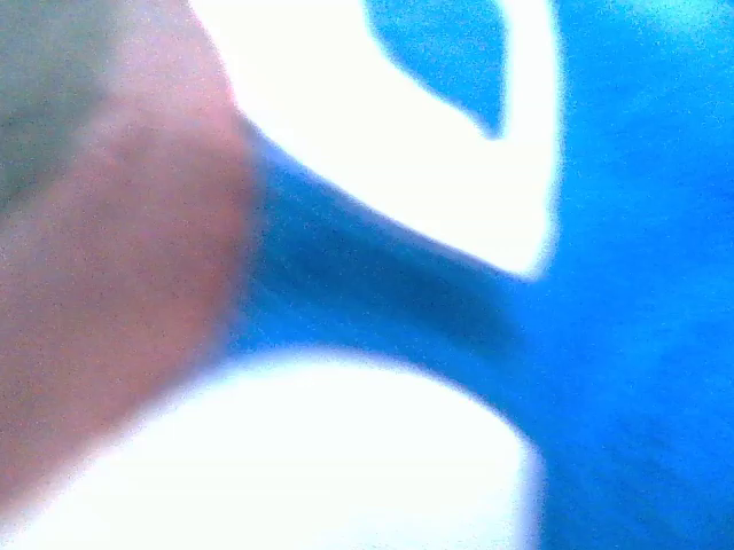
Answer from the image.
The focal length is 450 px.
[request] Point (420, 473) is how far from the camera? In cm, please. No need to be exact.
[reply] Approx. 7cm
